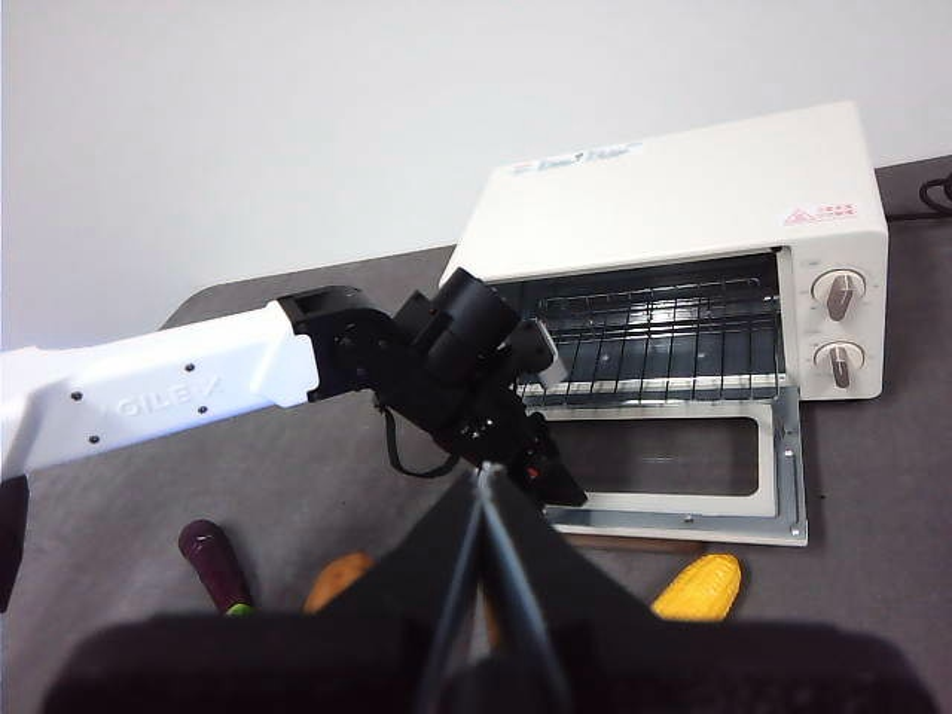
> Relative to the TCP, is the bumpy yellow corn cob seen at (702,594) off to the right? True or false?
true
> State the up/down offset of the bumpy yellow corn cob seen at (702,594) from the gripper's pointing line in the tool frame. In centimeters, please. Just the number. Use signs: + is down.
26.3
> Would the bumpy yellow corn cob seen at (702,594) remain out ahead of the end effector after it moves 50 cm forward? True or false?
false
